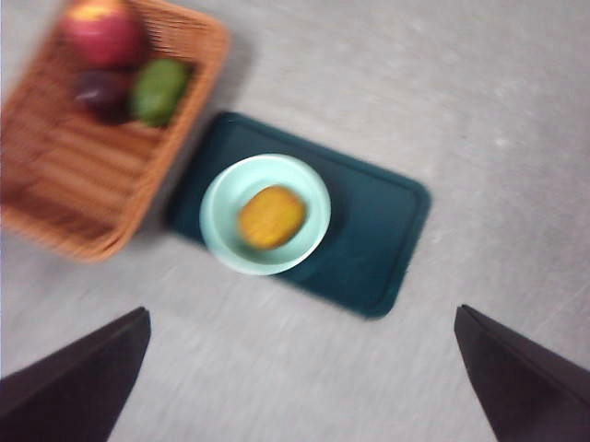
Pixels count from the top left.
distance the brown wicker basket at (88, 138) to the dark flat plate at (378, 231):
14 inches
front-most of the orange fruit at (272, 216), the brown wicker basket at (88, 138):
the orange fruit
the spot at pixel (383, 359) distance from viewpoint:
17 inches
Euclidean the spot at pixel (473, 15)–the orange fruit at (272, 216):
14 inches
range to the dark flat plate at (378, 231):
18 inches
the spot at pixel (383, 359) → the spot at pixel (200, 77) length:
14 inches
